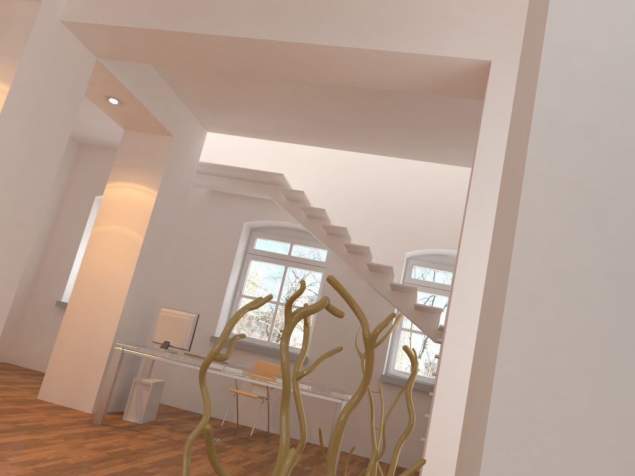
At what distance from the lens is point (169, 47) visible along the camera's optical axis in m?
4.16

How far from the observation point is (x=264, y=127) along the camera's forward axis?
248 inches

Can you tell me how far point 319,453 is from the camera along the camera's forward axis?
243 inches

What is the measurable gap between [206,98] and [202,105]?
234 mm

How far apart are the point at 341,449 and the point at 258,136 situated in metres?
3.94

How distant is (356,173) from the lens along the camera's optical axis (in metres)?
7.62

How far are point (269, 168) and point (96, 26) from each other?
3.95 meters

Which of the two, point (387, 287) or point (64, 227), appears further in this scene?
point (64, 227)

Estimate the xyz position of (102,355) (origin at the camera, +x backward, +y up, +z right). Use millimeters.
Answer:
(-5550, -1186, -2175)

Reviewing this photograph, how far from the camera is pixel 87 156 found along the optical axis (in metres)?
8.50

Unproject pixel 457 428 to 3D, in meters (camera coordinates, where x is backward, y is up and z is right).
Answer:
(-2.91, -1.01, 0.74)

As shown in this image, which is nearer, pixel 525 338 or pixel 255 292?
pixel 525 338

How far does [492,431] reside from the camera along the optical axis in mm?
648

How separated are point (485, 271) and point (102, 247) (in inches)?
168

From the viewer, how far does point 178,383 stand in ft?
24.0

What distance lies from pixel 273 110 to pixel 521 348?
5.38 meters

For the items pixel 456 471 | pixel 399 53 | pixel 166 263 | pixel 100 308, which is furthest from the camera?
pixel 166 263

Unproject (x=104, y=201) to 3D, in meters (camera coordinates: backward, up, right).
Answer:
(-6.01, 0.40, -2.33)

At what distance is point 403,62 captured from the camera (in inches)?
144

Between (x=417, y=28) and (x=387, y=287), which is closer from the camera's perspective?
(x=417, y=28)

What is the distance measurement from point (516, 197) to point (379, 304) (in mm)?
6435

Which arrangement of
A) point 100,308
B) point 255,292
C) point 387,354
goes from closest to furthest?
1. point 100,308
2. point 387,354
3. point 255,292

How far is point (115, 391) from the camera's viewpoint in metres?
5.77
